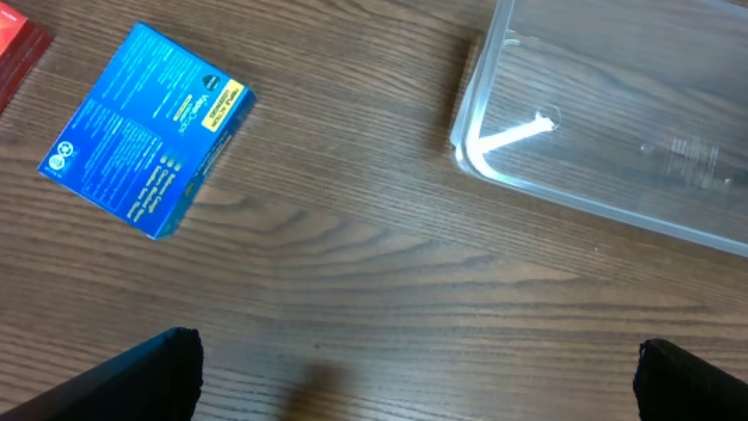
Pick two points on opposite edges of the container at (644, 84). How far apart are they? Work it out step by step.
Physical span ≈ 19.3 cm
Opposite edges: (651, 229), (724, 2)
Apparent span = √((724 - 651)² + (229 - 2)²) = 238 px
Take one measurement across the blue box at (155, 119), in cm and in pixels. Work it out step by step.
Physical span ≈ 11.0 cm
Opposite edges: (101, 207), (196, 56)
Apparent span = √((196 - 101)² + (207 - 56)²) = 178 px
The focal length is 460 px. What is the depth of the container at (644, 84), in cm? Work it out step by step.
Depth = focal length · physical span / apparent span = 460 · 19.3 / 238 = 37.3 cm
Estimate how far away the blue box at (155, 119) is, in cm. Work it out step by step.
Depth = focal length · physical span / apparent span = 460 · 11.0 / 178 = 28.4 cm
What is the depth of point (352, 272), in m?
0.323
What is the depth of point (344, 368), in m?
0.322
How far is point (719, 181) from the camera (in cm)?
36.0
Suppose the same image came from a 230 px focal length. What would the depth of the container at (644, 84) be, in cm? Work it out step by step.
Depth = focal length · physical span / apparent span = 230 · 19.3 / 238 = 18.7 cm
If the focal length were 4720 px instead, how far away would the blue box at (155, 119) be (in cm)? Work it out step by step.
Depth = focal length · physical span / apparent span = 4720 · 11.0 / 178 = 291.7 cm
